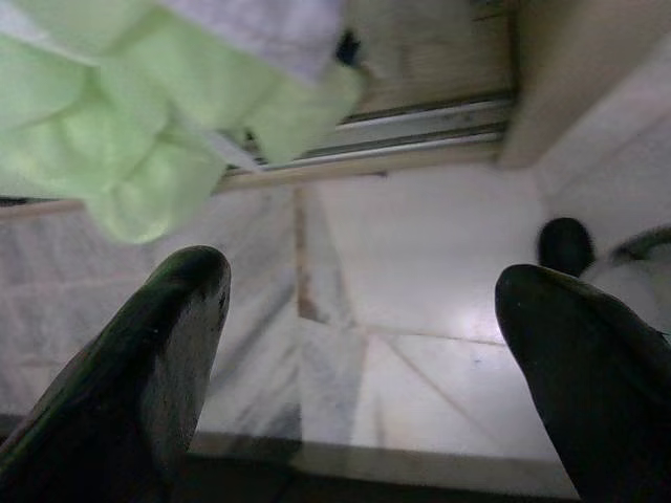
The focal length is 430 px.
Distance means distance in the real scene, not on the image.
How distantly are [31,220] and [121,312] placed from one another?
0.982m

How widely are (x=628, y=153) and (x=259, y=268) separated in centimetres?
54.8

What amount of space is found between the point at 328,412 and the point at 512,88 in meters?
0.528

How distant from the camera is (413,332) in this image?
0.636 m

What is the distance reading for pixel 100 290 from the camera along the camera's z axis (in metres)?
0.829

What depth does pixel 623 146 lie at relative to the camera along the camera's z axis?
540 millimetres

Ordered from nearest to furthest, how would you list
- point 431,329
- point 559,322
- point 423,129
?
point 559,322 → point 423,129 → point 431,329

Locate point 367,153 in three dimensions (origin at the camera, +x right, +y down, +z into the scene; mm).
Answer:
(41, -138, 596)

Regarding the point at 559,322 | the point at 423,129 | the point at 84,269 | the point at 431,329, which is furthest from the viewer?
the point at 84,269

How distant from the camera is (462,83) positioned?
474 mm

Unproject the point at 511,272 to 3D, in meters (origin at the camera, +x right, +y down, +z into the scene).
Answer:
(0.039, 0.005, 0.097)

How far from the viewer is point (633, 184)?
21.35 inches

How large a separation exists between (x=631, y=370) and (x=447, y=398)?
1.999ft

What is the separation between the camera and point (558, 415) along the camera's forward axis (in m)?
0.080

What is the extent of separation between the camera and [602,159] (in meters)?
0.548

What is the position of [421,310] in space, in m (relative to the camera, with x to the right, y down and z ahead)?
(0.124, 0.085, 0.629)

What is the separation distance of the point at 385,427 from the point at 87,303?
61.8 centimetres

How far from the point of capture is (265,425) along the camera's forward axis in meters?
0.722

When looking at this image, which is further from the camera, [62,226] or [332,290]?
[62,226]

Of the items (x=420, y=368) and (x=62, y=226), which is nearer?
(x=420, y=368)

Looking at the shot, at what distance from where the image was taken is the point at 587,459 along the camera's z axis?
0.236 ft

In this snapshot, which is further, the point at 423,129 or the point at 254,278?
the point at 254,278
